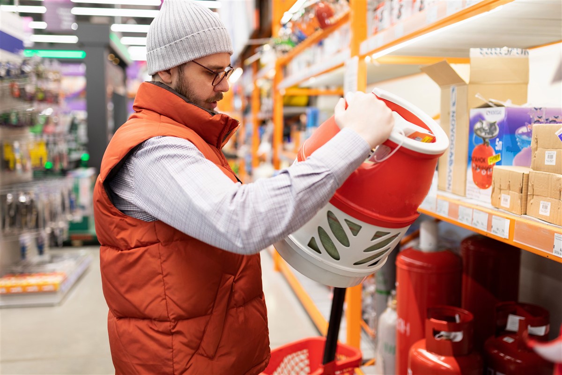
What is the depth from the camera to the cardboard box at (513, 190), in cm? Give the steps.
Edge pixels: (512, 166), (512, 213)
True size across the view ≈ 13.9 cm
Apparent size = 213 − 166 = 47 px
Focal length ≈ 460 px
Distance = focal length × true size ÷ apparent size = 460 × 13.9 ÷ 47 = 136.0 cm
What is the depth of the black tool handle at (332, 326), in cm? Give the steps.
Edge pixels: (340, 287), (328, 363)
True size across the view ≈ 30.1 cm
Apparent size = √((340 − 328)² + (363 − 287)²) = 77 px
Distance = focal length × true size ÷ apparent size = 460 × 30.1 ÷ 77 = 179.8 cm
